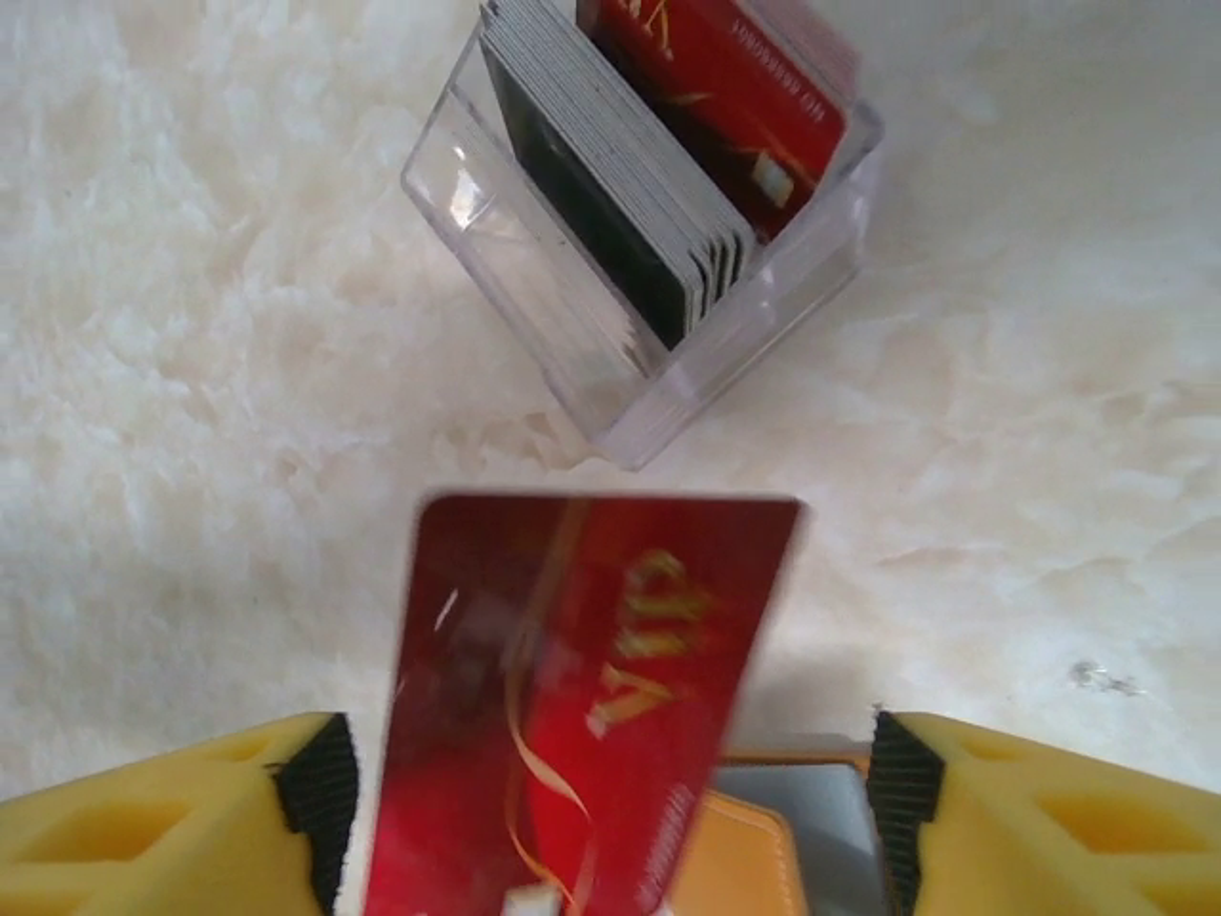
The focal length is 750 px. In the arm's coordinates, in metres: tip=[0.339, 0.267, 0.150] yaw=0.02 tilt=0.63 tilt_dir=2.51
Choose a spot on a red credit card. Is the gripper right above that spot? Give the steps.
Red credit card: at (575, 708)
Going straight down, the gripper lands at: (682, 695)
Error right in the image ≈ -0.011 m
Error up in the image ≈ 0.000 m
Image right, in the arm's axes = (cos(yaw), sin(yaw)) = (cos(0.02), sin(0.02)) = (1.000, 0.020)
Image up, in the arm's axes = (-sin(yaw), cos(yaw)) = (-0.020, 1.000)
Move = error right × image right + error up × image up = -0.011 × (1.000, 0.020) + 0.000 × (-0.020, 1.000) = (-0.011, 0.000) m
Target = tip + move = (0.339, 0.267) + (-0.011, 0.000) = (0.328, 0.267) m
Length of the move = √((-0.011)² + 0.000²) = 0.011 m
Lined up (within 0.02 m)? 0.011 < 0.02, so yes
